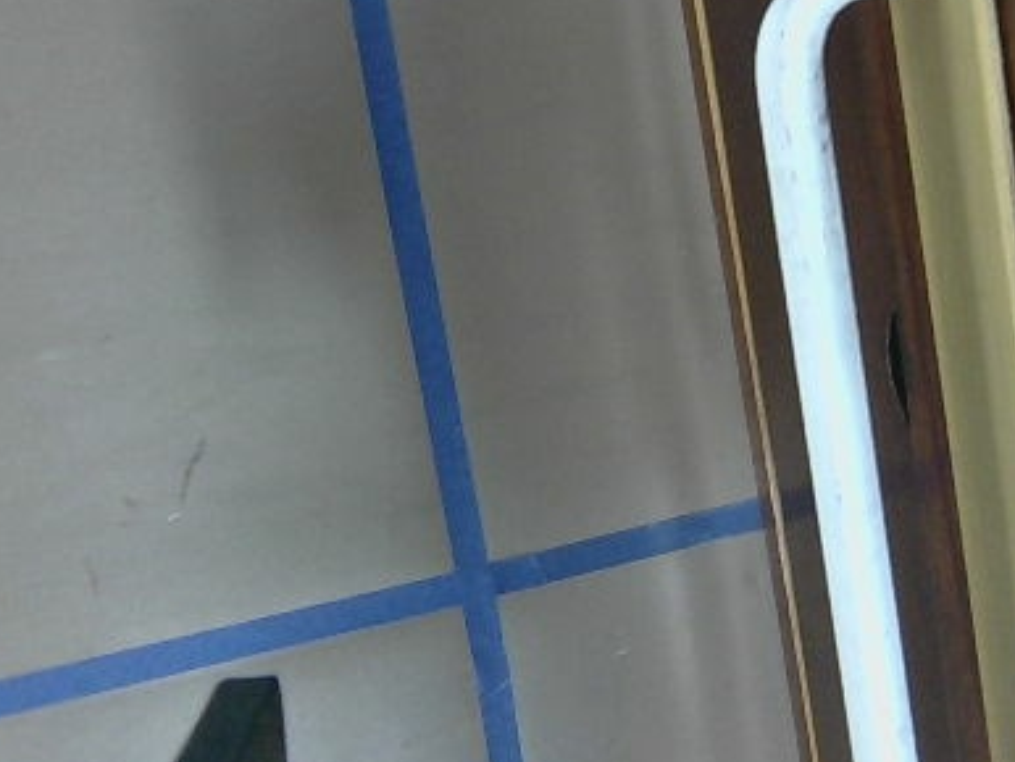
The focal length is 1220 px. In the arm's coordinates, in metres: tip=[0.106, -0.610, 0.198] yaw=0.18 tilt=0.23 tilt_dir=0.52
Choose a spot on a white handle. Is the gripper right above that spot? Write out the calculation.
White handle: pixel (824, 345)
Where the gripper would land: (462, 439)
Error right in the image: about 0.040 m
Error up in the image: about 0.041 m
Image right, in the arm's axes = (cos(yaw), sin(yaw)) = (cos(0.18), sin(0.18)) = (0.984, 0.179)
Image up, in the arm's axes = (-sin(yaw), cos(yaw)) = (-0.179, 0.984)
Move = error right * image right + error up * image up = 0.040 * (0.984, 0.179) + 0.041 * (-0.179, 0.984) = (0.032, 0.048) m
New position = tip + move = (0.106, -0.610) + (0.032, 0.048) = (0.138, -0.562) m
Distance to move = sqrt(0.032^2 + 0.048^2) = 0.058 m
Lined up (within 0.02 m)? 0.058 >= 0.02, so no
